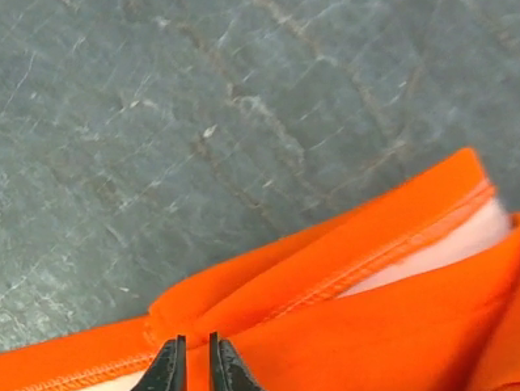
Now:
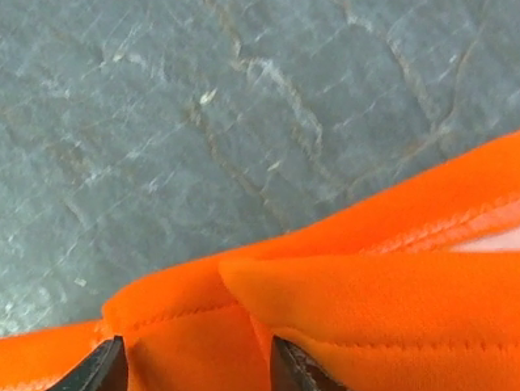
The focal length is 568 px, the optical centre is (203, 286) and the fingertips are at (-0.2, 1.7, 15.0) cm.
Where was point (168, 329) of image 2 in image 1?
[200, 320]
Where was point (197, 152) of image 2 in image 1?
[205, 177]
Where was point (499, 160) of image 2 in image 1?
[430, 187]
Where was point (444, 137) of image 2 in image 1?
[399, 149]
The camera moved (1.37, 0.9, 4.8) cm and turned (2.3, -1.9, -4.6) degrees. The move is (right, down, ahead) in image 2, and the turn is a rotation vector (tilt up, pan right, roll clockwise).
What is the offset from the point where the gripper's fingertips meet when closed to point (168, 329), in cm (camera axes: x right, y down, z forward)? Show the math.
Same point in image 1: (200, 320)
Lens distortion: small
With the camera's turn undone = (200, 320) rotated by (-2.3, 1.9, 4.6) degrees = (215, 343)
Disparity in x = 215 - 168 = 47 px
Pixels from centre = 215 - 203 = 12 px
Depth = (focal length · move right - pixels from centre · move ahead) / disparity = (568 · 1.37 - 12 · 4.8) / 47 = (778.16 - 57.6) / 47 = 720.56 / 47 = 15.3 cm
Right of the camera = (x - centre x) · depth / focal length = (168 - 203) · 15.3 / 568 = -0.9 cm
Down from the camera = (y - centre y) · depth / focal length = (329 - 286) · 15.3 / 568 = 1.2 cm
Offset = (right, down, depth) - fingertips = (-0.9, 1.2, 15.3) - (-0.2, 1.7, 15.0) = (-0.7, -0.5, 0.3) cm
Between the fingers? maybe
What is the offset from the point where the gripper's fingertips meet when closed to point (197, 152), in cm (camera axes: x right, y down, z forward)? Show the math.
Same point in image 1: (205, 177)
Lens distortion: small
With the camera's turn undone = (205, 177) rotated by (-2.3, 1.9, 4.6) degrees = (232, 202)
Disparity in y = 202 - 152 = 50 px
Pixels from centre = 202 - 286 = -84 px
Depth = (focal length · move down - pixels from centre · move ahead) / disparity = (568 · 0.9 - (-84) · 4.8) / 50 = (511.2 - (-403.2)) / 50 = 914.4 / 50 = 18.3 cm
Right of the camera = (x - centre x) · depth / focal length = (197 - 203) · 18.3 / 568 = -0.2 cm
Down from the camera = (y - centre y) · depth / focal length = (152 - 286) · 18.3 / 568 = -4.3 cm
Offset = (right, down, depth) - fingertips = (-0.2, -4.3, 18.3) - (-0.2, 1.7, 15.0) = (0.0, -6.0, 3.3) cm
Between the fingers? no
